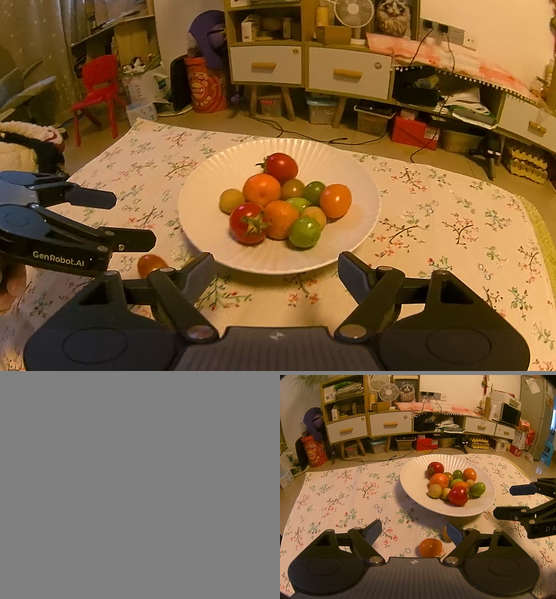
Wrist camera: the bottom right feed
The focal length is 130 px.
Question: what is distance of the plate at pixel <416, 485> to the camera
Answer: In this image, the depth of the plate at pixel <416, 485> is roughly 266 millimetres.

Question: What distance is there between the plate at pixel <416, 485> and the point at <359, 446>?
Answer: The real-world distance between the plate at pixel <416, 485> and the point at <359, 446> is approximately 1064 millimetres.

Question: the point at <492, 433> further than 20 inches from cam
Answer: Yes

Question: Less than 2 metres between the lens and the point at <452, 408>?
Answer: Yes

